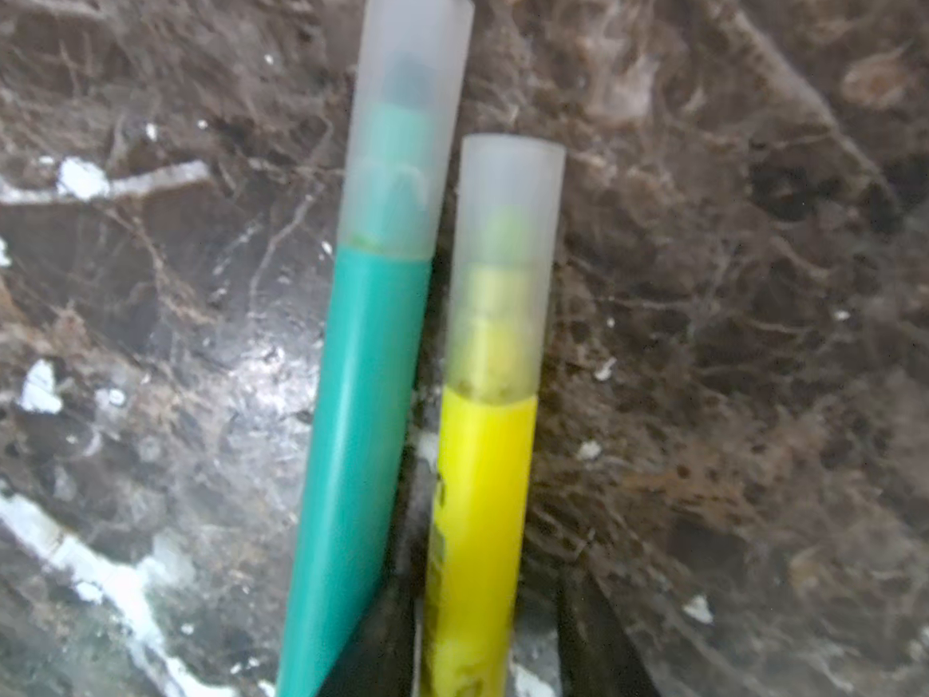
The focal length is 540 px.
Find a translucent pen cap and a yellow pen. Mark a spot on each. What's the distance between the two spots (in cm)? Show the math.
Translucent pen cap: at (415, 38), depth ≈ 7.7 cm
Yellow pen: at (473, 521), depth ≈ 8.0 cm
Offset in the image plane ≈ 6.6 cm
Depth offset = 8.0 - 7.7 = 0.3 cm
Straight-line distance = √(offset in the image plane² + depth offset²) = √(6.6² + 0.3²) = 6.6 cm
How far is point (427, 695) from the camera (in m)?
0.086
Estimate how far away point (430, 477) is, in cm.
9.6
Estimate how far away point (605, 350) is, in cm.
8.9
